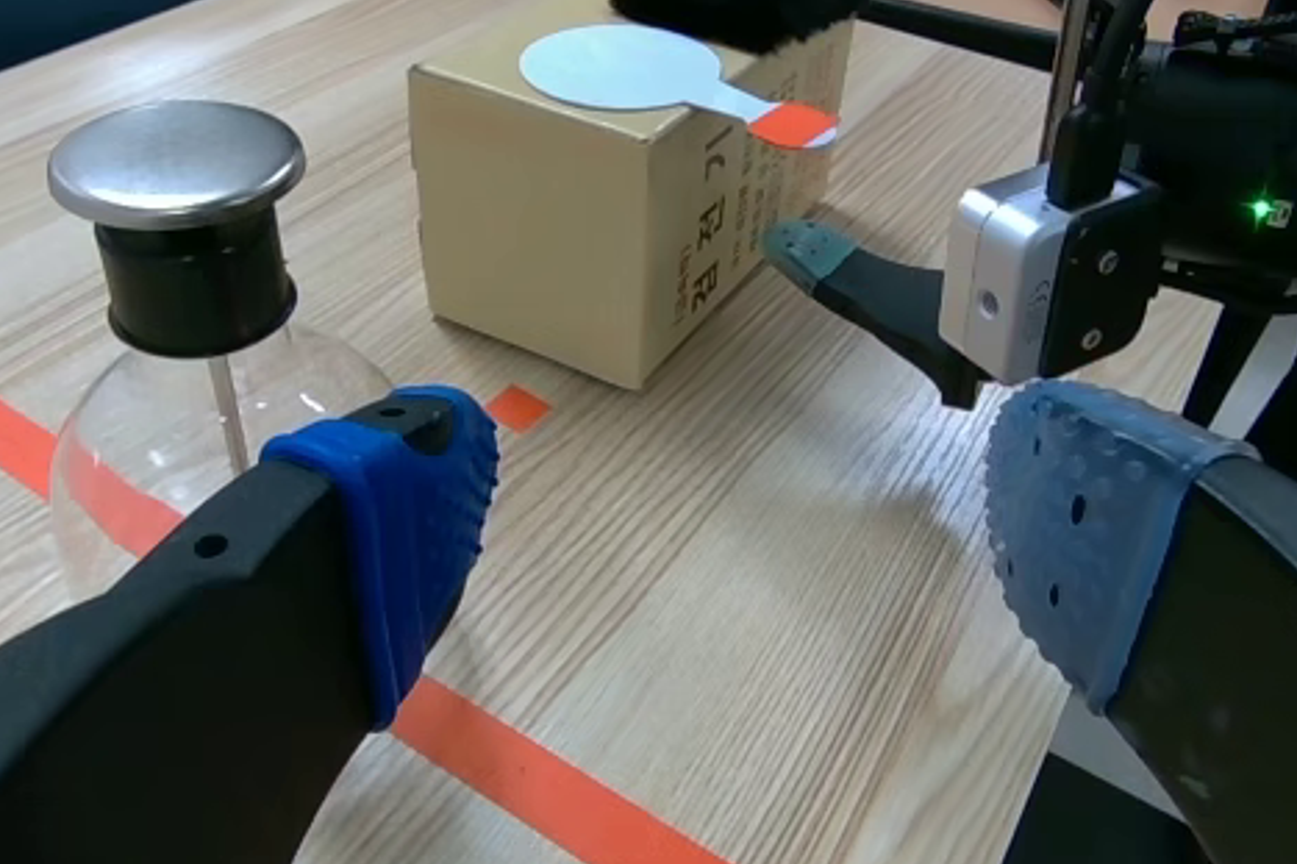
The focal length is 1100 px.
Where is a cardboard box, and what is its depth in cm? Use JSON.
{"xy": [587, 234], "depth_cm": 37.0}
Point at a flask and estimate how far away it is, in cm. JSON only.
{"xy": [176, 184], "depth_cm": 21.5}
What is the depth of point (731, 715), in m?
0.31
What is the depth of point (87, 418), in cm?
25.4
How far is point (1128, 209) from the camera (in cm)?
23.5
